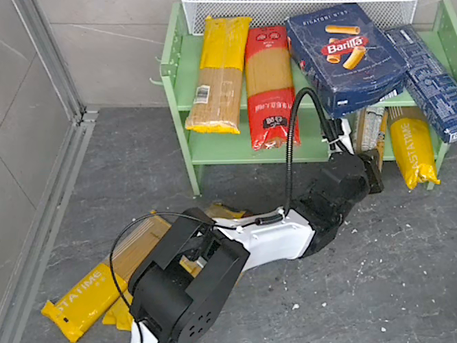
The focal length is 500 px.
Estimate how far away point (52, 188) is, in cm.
113.7
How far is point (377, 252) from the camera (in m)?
0.985
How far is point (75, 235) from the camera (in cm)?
100.6
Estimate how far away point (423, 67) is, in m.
0.854
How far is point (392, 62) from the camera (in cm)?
82.4
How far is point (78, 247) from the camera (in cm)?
99.0
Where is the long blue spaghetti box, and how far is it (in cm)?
(455, 118), 78.2 cm
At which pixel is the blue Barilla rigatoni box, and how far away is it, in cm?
(355, 63), 83.4 cm
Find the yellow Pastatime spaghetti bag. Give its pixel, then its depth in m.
(412, 142), 0.942 m
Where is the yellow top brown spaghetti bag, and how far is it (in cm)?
(219, 94), 82.6 cm
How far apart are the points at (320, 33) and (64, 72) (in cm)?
64.3
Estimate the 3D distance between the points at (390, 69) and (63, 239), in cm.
71.9
